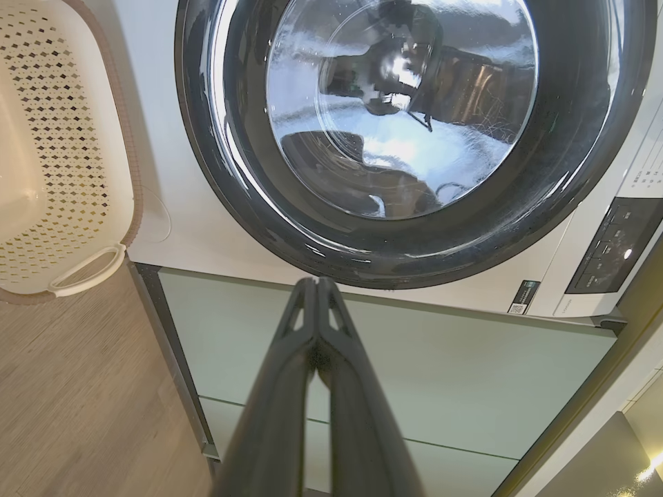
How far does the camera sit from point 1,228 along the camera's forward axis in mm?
399

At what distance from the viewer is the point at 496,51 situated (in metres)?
0.357

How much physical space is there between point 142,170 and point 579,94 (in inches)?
21.62

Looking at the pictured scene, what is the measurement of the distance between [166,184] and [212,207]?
0.077m

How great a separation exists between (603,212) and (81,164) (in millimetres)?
668

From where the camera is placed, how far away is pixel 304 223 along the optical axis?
0.468 m

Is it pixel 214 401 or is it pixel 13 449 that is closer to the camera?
pixel 13 449

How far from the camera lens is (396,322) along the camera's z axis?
58.6cm

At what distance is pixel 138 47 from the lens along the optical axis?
39.2 cm

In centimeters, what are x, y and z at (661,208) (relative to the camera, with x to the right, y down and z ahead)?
(39.0, -4.8, 39.7)

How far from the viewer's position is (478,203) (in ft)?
1.380

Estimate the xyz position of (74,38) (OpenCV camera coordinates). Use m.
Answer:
(-0.290, -0.238, 0.352)

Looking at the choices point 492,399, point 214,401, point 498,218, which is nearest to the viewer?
point 498,218

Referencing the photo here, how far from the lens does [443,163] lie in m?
0.425

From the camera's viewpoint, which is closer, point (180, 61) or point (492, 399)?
point (180, 61)

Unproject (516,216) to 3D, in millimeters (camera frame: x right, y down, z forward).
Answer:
(208, -36, 387)

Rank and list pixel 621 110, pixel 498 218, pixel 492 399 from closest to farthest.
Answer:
pixel 621 110, pixel 498 218, pixel 492 399

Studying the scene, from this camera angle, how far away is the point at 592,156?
328 millimetres

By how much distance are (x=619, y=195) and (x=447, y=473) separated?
0.709 meters

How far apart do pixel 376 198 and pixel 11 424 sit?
63.3cm

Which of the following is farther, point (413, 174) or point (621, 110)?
point (413, 174)

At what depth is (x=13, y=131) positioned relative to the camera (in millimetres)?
405

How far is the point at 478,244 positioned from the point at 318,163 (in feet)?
0.743
